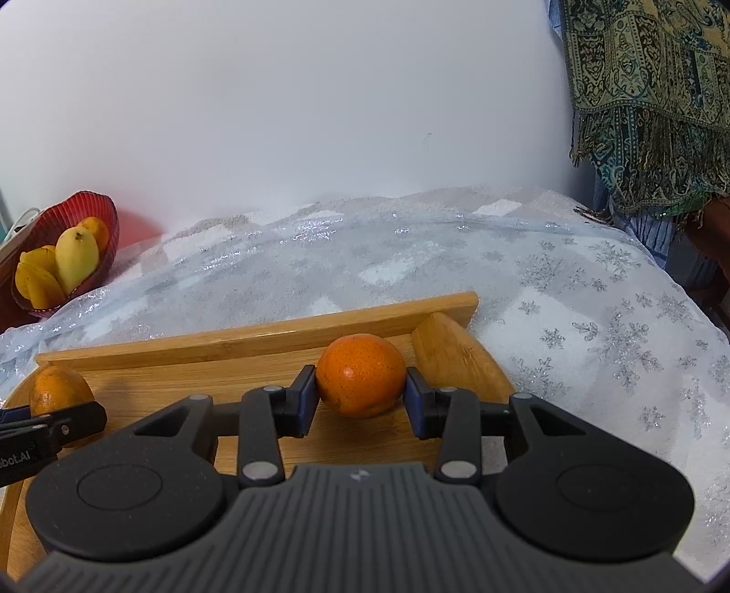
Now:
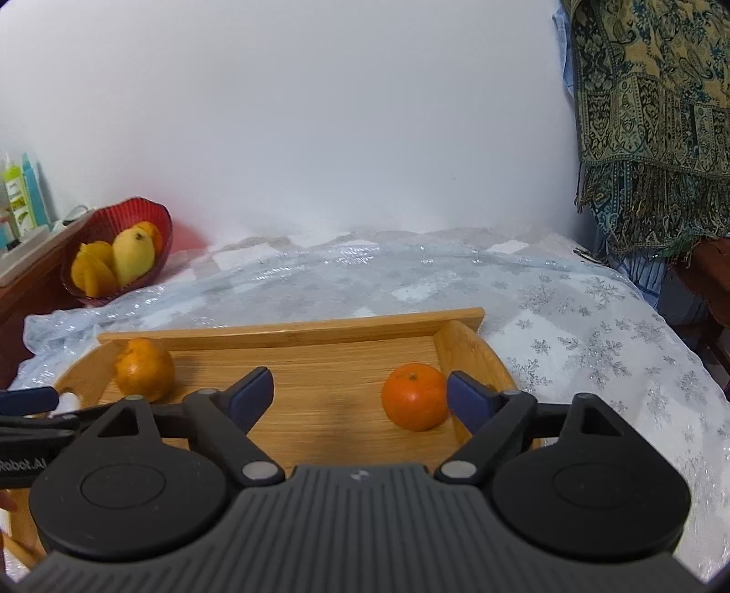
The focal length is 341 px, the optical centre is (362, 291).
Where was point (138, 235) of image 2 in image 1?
[77, 235]
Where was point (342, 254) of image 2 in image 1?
[299, 230]
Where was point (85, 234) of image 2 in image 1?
[33, 239]
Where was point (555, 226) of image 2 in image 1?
[548, 181]
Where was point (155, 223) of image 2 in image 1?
[101, 218]
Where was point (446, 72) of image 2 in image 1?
[412, 15]
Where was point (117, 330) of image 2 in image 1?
[59, 346]
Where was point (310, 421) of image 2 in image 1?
hidden
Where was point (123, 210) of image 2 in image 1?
[70, 207]
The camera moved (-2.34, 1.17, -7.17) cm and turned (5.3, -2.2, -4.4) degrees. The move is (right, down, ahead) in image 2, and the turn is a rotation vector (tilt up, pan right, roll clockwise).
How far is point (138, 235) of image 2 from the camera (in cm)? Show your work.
In image 1: (77, 235)
Lens distortion: too large to triangulate
Depth ≈ 41.2 cm
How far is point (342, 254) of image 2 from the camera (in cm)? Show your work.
In image 1: (299, 230)
Lens distortion: small
Without the rotation = (299, 230) rotated by (-5.3, 2.2, 4.4) degrees = (317, 258)
Shift in x = 317 − 342 = -25 px
Pixels from centre = 317 − 362 = -45 px
Depth = (focal length × move right − pixels from centre × move ahead) / shift = (341 × (-2.34) − (-45) × (-7.17)) / (-25) = (-797.94 − 322.65) / (-25) = -1120.59 / (-25) = 44.8 cm
